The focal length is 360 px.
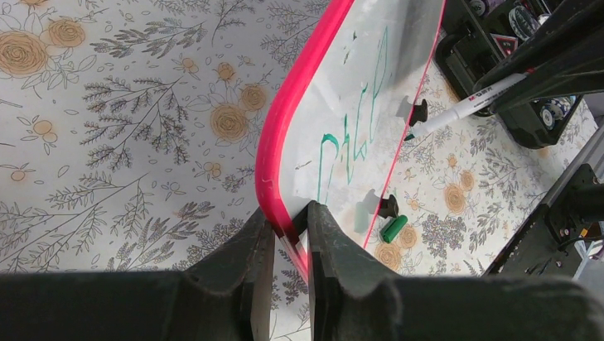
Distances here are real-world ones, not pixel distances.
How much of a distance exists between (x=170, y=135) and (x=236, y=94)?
0.082 metres

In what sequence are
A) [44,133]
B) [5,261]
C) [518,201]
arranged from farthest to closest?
[518,201] > [44,133] > [5,261]

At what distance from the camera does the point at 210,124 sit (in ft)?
1.152

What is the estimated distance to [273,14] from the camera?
0.413 metres

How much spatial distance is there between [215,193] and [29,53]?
0.194 metres

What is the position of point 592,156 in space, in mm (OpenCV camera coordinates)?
(581, -29, 707)

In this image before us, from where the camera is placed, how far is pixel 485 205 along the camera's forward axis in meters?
0.524

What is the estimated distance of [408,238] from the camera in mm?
441

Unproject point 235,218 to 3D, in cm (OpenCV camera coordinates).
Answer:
(-6.4, 4.6, 34.4)

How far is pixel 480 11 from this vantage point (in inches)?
20.83

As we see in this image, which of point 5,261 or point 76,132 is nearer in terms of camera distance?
point 5,261

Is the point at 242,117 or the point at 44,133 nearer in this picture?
the point at 44,133

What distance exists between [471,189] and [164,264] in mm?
423

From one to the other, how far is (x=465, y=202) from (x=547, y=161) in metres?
0.245

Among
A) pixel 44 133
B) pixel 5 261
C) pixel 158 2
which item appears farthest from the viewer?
pixel 158 2

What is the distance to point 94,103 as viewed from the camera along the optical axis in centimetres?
30.5

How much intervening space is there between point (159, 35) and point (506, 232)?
535 millimetres

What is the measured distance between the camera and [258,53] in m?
0.394

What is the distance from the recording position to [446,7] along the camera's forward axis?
53.0cm

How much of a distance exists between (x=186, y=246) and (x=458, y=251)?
35.4 centimetres

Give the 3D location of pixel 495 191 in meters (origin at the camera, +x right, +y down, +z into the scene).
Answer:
(0.293, 0.032, 0.541)

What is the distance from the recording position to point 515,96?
8.29 inches

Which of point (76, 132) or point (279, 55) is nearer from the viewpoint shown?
point (76, 132)
